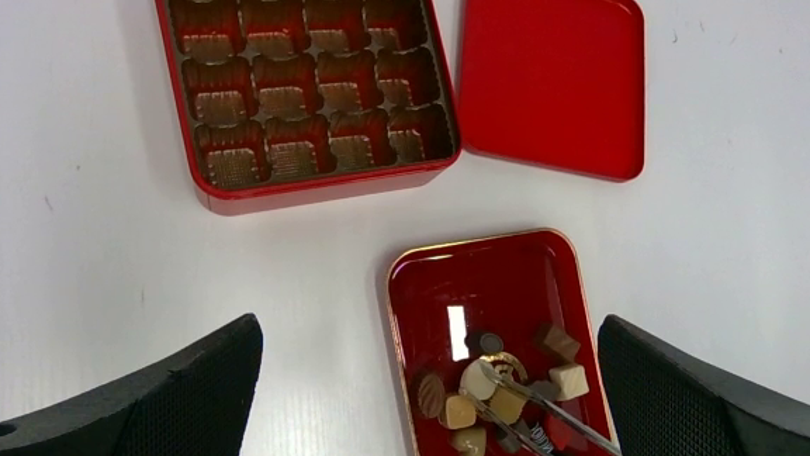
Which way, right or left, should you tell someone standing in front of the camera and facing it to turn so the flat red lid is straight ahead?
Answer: Left
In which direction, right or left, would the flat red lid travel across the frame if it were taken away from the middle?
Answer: Right
